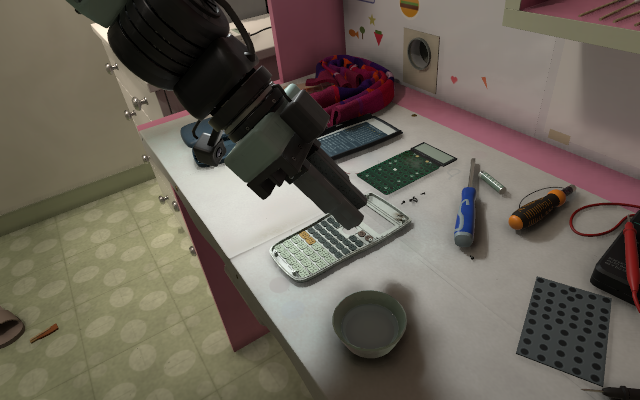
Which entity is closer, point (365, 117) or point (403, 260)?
point (403, 260)

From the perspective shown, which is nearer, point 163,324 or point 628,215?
point 628,215

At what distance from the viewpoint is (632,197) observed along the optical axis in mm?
494

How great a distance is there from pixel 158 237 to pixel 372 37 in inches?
45.97

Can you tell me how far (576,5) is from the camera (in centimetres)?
41.3

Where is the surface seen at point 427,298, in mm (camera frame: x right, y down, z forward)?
(102, 94, 407)

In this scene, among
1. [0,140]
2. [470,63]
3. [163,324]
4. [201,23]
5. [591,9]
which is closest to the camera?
[201,23]

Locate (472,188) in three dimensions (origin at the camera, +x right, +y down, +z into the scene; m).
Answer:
(0.181, -0.014, 0.509)

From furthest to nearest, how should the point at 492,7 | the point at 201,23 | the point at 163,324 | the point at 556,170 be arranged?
the point at 163,324
the point at 492,7
the point at 556,170
the point at 201,23

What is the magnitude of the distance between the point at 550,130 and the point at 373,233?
0.31 meters

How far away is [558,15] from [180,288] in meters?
1.30

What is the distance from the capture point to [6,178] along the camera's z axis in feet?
5.44

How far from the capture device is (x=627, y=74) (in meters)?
0.48

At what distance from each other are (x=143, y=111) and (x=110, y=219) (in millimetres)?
770

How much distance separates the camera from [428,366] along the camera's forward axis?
0.35 meters

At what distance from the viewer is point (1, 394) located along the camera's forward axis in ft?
3.81

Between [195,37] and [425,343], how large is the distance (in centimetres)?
31.4

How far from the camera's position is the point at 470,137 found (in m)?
0.64

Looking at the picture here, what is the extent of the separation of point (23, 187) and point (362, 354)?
1823 mm

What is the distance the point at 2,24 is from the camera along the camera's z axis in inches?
56.63

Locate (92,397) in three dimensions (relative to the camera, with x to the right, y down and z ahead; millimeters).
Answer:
(-599, 520, 1128)

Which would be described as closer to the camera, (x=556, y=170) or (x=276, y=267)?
(x=276, y=267)

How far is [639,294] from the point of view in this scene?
1.204ft
